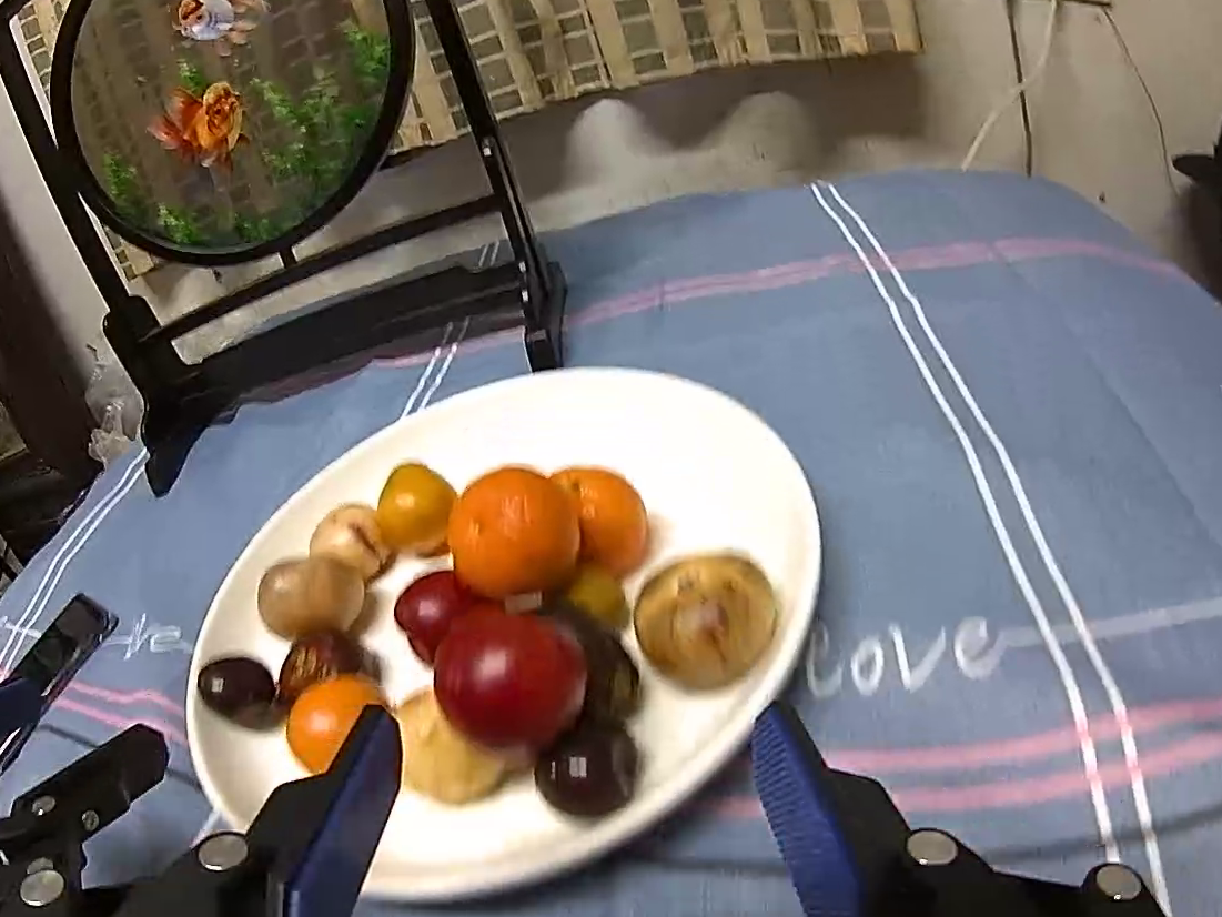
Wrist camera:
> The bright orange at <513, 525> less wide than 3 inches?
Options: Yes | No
Yes
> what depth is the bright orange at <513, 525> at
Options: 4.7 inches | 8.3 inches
8.3 inches
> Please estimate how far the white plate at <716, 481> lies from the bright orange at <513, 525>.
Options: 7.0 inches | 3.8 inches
3.8 inches
